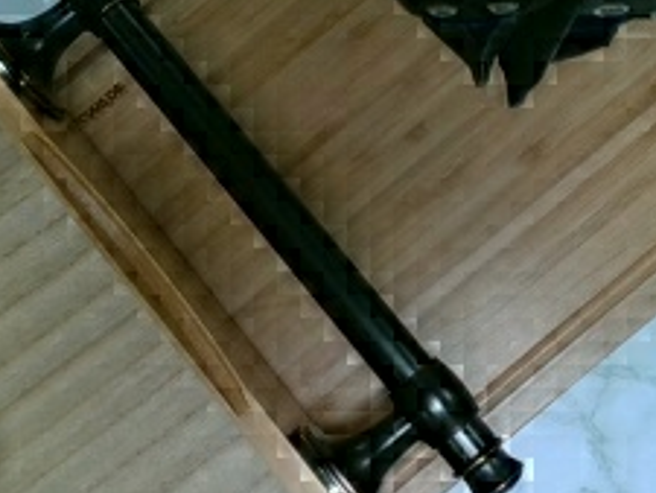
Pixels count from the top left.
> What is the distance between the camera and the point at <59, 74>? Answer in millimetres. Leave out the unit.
451
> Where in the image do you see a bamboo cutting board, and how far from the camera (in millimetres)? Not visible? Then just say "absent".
<511, 205>, 437 millimeters
